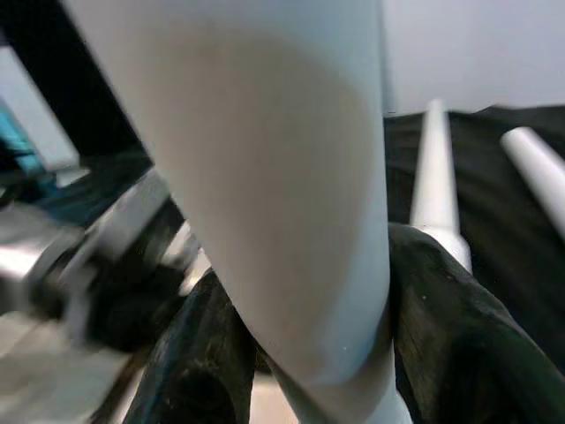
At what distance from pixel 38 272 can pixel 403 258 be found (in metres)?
0.16

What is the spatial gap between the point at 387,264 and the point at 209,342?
0.03 metres

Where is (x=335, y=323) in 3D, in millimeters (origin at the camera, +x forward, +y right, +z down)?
(59, 9, 19)

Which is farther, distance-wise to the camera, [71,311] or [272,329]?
[71,311]

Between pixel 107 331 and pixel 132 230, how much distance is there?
56mm

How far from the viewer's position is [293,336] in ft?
0.20

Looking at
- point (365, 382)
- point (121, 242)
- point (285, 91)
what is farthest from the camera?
point (121, 242)

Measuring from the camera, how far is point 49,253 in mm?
157

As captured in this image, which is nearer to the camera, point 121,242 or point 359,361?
point 359,361

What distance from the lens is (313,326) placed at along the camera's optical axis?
5.9cm

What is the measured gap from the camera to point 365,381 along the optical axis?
0.07 meters

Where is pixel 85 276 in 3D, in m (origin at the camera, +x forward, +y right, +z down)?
(0.151, -0.083, 0.029)

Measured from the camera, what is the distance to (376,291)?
0.203 ft

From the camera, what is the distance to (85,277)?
0.15 m

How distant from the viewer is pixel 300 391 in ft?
0.24

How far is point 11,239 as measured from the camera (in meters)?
0.16

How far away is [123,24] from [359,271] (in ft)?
0.16

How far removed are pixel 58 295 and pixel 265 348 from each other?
0.428 ft

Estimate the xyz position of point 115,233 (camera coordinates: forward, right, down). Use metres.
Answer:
(0.144, -0.067, 0.011)

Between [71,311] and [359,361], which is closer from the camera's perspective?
[359,361]

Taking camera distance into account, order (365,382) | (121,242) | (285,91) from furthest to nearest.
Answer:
(121,242)
(365,382)
(285,91)

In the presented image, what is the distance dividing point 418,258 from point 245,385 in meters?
0.04

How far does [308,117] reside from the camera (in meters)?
0.05
